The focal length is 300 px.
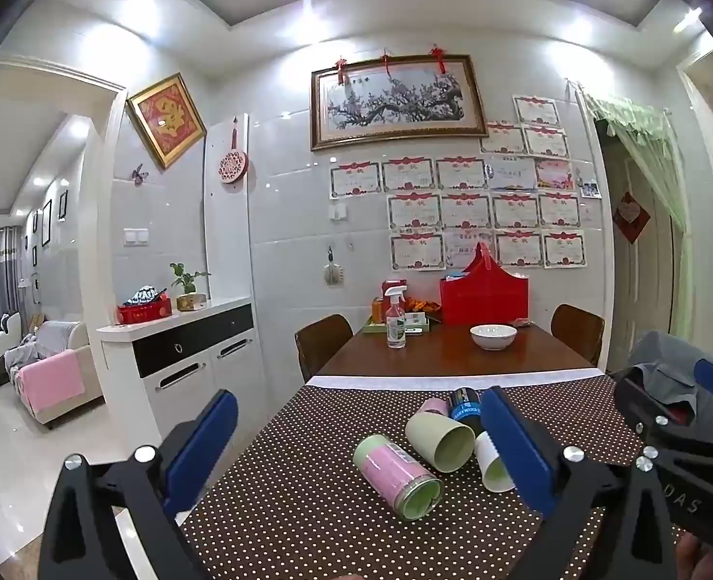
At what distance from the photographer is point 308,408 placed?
646 mm

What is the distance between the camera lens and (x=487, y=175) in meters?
1.393

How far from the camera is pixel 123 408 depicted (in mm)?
990

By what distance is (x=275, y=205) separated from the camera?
1.691m

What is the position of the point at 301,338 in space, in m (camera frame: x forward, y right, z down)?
(1.069, -0.202, 0.176)

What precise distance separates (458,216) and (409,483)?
1398mm

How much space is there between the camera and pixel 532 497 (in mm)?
59

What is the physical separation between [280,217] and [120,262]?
95.9 cm

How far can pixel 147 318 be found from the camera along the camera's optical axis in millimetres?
1074

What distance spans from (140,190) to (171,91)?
0.754 metres

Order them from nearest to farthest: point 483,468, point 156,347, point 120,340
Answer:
point 483,468, point 120,340, point 156,347

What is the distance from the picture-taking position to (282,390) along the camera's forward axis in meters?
1.821

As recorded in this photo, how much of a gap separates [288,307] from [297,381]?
0.475 m

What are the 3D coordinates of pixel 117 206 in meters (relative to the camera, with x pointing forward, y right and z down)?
(1.098, -1.212, -0.449)

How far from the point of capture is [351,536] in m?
0.276

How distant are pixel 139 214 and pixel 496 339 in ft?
5.833

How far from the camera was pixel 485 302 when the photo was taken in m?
1.280

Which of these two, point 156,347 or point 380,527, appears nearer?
point 380,527

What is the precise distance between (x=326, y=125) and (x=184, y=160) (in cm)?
95.1

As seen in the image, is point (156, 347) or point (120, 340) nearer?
point (120, 340)

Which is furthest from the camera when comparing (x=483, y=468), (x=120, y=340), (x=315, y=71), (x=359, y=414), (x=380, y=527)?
(x=315, y=71)

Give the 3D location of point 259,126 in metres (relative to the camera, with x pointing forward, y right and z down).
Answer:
(1.656, -0.632, -1.084)

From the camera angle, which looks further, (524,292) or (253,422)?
(253,422)
